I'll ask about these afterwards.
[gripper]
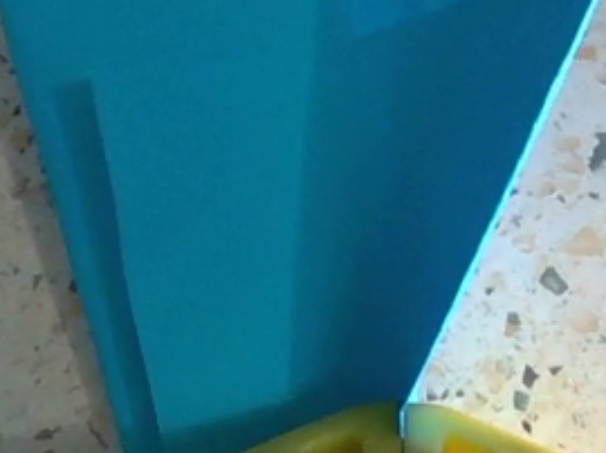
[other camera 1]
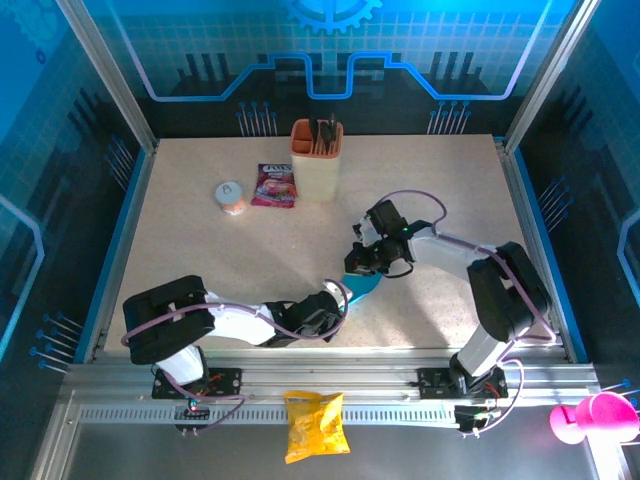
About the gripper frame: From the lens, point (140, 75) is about 102mm away.
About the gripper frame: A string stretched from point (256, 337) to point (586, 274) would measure 40mm.
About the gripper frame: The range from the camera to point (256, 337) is 98mm.
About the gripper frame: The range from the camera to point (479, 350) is 102mm.
